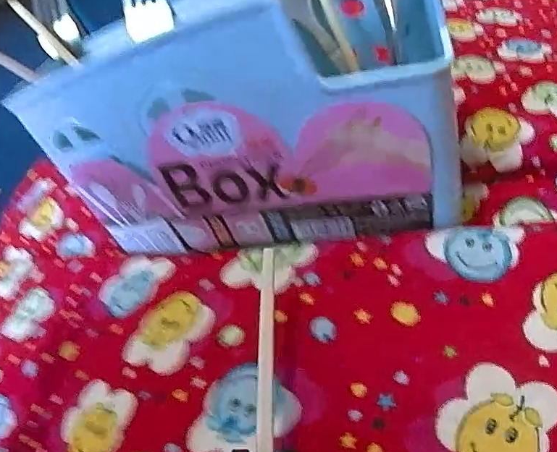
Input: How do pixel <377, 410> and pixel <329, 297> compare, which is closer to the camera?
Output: Pixel <377, 410>.
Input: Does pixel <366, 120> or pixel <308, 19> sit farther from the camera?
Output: Pixel <308, 19>.
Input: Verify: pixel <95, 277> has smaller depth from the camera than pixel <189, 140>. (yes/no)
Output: No.
